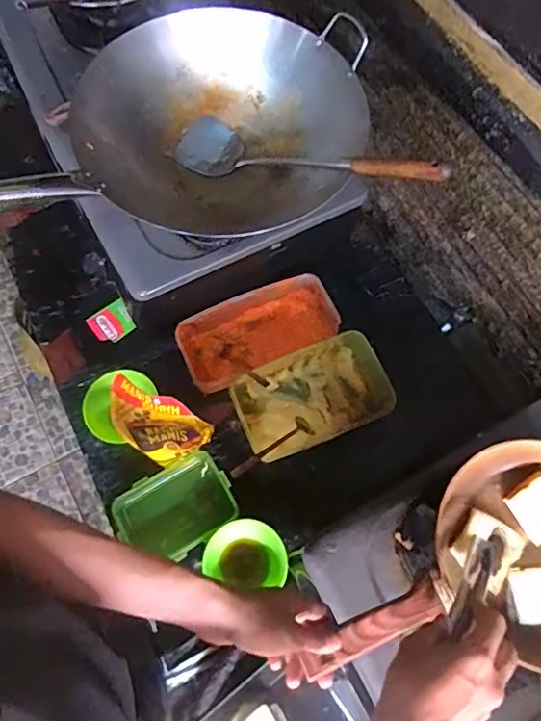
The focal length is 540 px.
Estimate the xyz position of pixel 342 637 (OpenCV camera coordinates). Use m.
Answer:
(0.069, 0.267, 0.537)

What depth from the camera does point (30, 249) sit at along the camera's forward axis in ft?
3.14

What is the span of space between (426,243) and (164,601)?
75.4 cm

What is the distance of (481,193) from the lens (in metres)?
0.79

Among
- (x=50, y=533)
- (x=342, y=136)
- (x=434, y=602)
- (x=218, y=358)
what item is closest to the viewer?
(x=50, y=533)

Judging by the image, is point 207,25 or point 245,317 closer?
point 207,25

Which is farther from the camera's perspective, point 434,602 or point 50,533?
point 434,602

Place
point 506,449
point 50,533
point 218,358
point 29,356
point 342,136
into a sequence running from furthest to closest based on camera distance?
point 29,356 → point 218,358 → point 342,136 → point 506,449 → point 50,533

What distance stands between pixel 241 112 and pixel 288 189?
153mm

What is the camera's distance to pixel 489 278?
2.847 ft

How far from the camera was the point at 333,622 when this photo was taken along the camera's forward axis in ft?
1.81

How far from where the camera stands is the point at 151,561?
475mm

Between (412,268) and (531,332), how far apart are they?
0.850ft

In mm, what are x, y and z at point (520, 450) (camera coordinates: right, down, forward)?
(286, 101, 629)

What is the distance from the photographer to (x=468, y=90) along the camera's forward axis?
715 millimetres

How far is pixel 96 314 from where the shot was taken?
35.33 inches

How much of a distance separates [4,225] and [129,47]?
403 millimetres

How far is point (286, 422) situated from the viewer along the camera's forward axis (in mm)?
856

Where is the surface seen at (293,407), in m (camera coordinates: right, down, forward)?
(0.035, 0.073, 0.857)

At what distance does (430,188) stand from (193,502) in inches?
25.12

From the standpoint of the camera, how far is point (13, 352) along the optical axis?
1522 mm

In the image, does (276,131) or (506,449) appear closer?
(506,449)

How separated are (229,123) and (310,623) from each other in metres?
0.69
